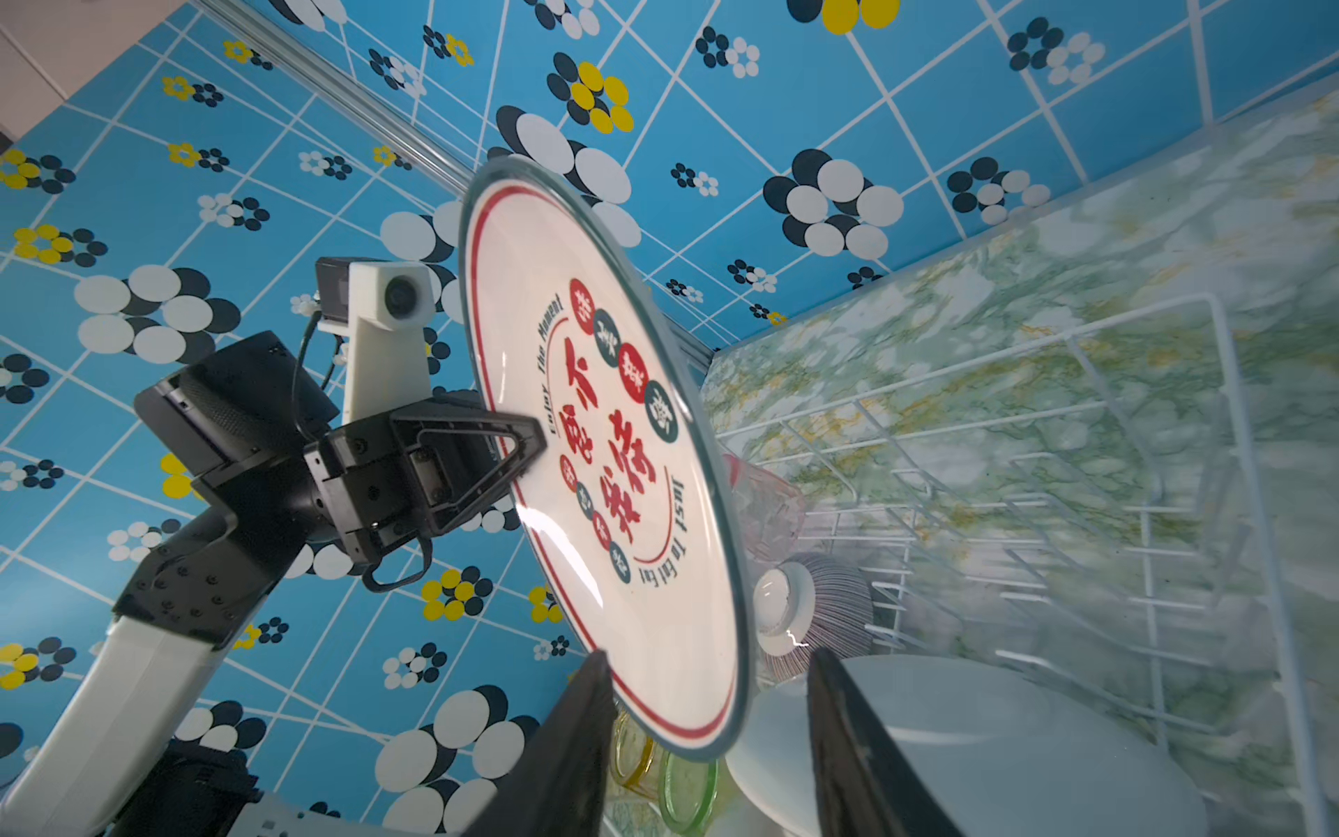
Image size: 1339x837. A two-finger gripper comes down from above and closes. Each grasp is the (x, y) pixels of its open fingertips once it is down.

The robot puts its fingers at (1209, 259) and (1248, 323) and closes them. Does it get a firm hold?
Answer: No

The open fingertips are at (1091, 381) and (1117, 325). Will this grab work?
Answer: Yes

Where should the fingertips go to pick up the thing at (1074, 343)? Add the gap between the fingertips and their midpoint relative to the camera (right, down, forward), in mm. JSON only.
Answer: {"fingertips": [[1151, 371], [1156, 287]], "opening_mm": 67, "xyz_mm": [302, -50, 317]}

